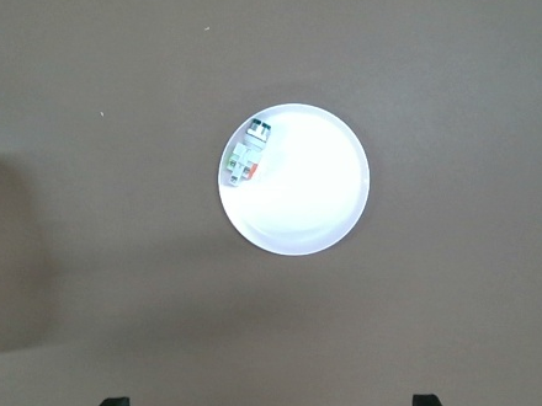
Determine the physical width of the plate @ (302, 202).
18.5 centimeters.
